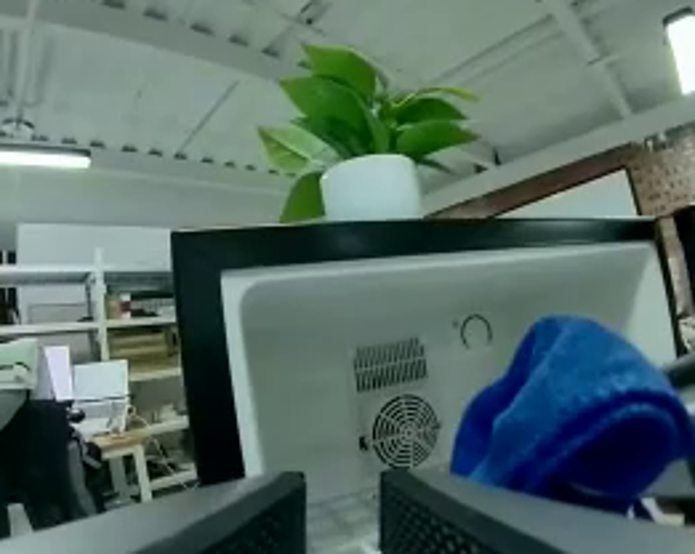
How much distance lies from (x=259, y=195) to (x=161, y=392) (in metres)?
2.241

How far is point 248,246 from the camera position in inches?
7.47

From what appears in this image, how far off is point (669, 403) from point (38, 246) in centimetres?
444.8

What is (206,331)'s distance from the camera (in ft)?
0.577

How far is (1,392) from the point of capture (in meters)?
1.048

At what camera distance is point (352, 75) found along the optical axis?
34.5 centimetres

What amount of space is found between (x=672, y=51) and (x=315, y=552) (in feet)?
10.128

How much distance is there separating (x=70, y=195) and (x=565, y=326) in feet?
13.832

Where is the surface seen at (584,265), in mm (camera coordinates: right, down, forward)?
(208, -10, 325)

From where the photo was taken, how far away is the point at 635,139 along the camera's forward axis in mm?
3193

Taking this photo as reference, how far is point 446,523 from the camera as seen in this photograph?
83 mm

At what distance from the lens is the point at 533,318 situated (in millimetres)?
460

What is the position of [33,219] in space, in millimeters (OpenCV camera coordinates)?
(-3059, -551, 3290)

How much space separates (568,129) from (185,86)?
358.7 centimetres

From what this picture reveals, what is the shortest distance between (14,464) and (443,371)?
1.565 m

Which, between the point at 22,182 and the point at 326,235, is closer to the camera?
the point at 326,235

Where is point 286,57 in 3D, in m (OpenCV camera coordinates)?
(-0.395, -1.440, 2.410)

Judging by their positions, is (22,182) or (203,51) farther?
(22,182)

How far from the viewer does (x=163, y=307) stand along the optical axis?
10.720 ft

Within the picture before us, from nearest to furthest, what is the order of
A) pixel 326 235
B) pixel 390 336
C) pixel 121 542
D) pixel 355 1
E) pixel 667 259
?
pixel 121 542
pixel 326 235
pixel 667 259
pixel 390 336
pixel 355 1

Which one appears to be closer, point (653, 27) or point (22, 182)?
point (653, 27)

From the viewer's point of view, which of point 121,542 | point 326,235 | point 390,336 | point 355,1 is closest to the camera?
point 121,542

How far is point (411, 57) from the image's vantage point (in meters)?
2.560
